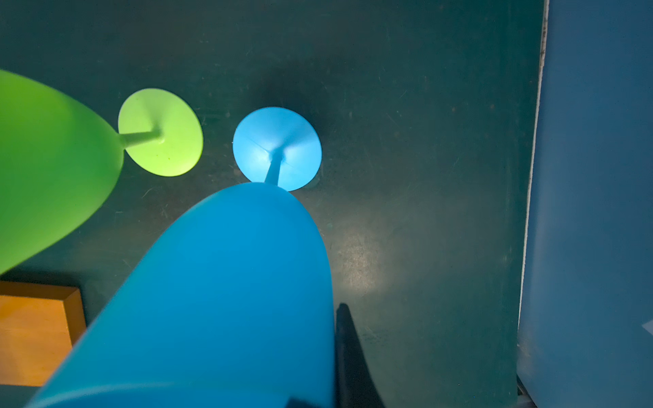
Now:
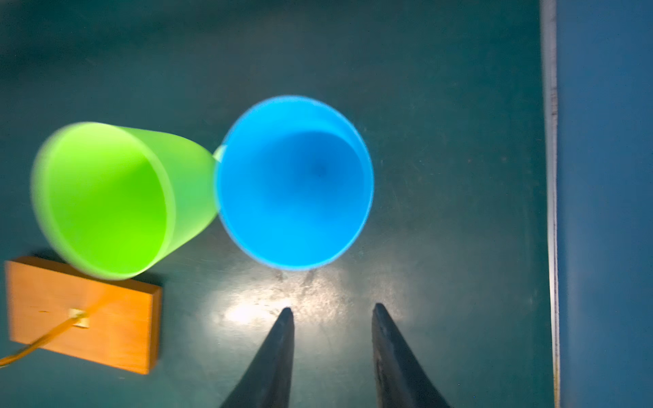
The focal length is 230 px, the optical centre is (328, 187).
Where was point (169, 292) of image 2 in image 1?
[91, 292]
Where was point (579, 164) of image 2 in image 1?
[565, 110]
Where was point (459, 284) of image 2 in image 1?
[436, 249]
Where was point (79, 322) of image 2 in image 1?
out of view
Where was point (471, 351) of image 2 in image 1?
[445, 312]
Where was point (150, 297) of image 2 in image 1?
[64, 302]
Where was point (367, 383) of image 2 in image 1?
hidden
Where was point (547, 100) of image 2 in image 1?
[544, 32]
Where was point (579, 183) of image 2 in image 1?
[563, 132]
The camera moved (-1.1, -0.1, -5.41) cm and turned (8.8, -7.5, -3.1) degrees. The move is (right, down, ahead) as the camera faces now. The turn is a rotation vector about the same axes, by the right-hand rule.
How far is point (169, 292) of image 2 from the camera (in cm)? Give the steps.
In image 1: (91, 292)
Lens distortion: small, but non-square pixels can throw off triangulation
Depth ≈ 33.1 cm
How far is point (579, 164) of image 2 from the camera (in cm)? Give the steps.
In image 1: (565, 110)
Lens distortion: small
Without the rotation = (565, 110) rotated by (-8.8, 7.5, 3.1) degrees = (629, 154)
Shift in x = 629 - 579 = 50 px
Pixels from centre = 629 - 328 = 301 px
Depth = (focal length · move right - pixels from centre · move ahead) / shift = (230 · (-1.1) - 301 · (-5.41)) / 50 = (-253 - (-1628.41)) / 50 = 1375.41 / 50 = 27.5 cm
